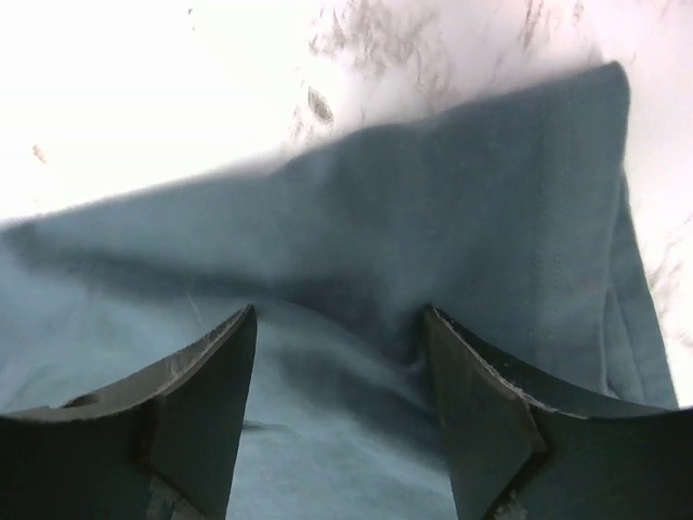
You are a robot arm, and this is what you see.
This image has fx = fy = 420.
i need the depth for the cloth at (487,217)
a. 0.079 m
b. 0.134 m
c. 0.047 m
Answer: b.
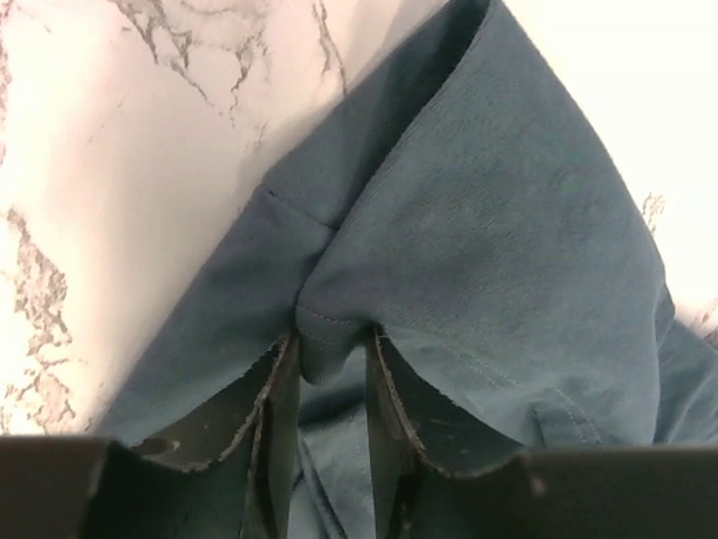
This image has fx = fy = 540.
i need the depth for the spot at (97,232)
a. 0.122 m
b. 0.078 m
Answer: a.
